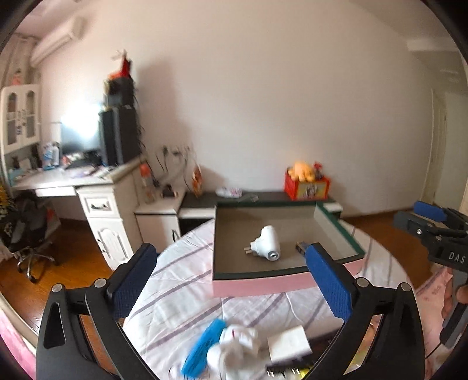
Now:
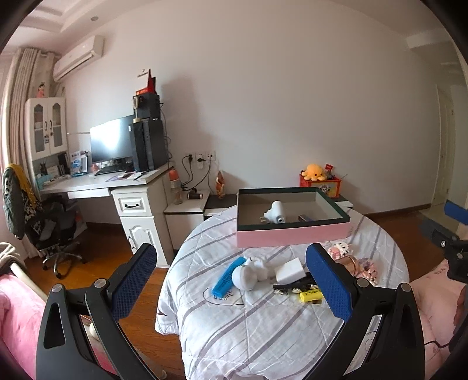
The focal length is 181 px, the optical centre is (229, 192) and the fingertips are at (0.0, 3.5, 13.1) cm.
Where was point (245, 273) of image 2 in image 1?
[226, 360]
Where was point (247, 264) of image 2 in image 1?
[229, 344]
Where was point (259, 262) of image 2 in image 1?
[246, 340]
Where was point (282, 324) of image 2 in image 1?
out of view
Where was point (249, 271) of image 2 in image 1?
[231, 357]
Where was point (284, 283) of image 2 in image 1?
[281, 364]
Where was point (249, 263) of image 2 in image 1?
[231, 341]
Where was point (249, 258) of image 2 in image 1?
[232, 332]
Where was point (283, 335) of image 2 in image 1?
out of view
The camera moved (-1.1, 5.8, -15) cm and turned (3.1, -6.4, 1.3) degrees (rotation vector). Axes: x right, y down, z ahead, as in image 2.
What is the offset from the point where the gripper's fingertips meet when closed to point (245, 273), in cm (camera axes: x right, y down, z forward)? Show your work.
Match in image 1: (226, 360)
Lens distortion: too large to triangulate
Depth ≈ 27.3 cm
Right of the camera ≈ 2.6 cm
Down from the camera ≈ 13.3 cm
Offset = (right, down, depth) - fingertips = (2.6, 13.3, 27.3) - (0.0, 3.5, 13.1) = (2.6, 9.8, 14.2) cm
Is that point where the fingertips would close? no
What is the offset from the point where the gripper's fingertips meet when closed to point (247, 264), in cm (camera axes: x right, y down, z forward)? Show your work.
Match in image 1: (229, 344)
Lens distortion: too large to triangulate
Depth ≈ 29.5 cm
Right of the camera ≈ 3.1 cm
Down from the camera ≈ 12.6 cm
Offset = (right, down, depth) - fingertips = (3.1, 12.6, 29.5) - (0.0, 3.5, 13.1) = (3.1, 9.1, 16.4) cm
Is that point where the fingertips would close? no
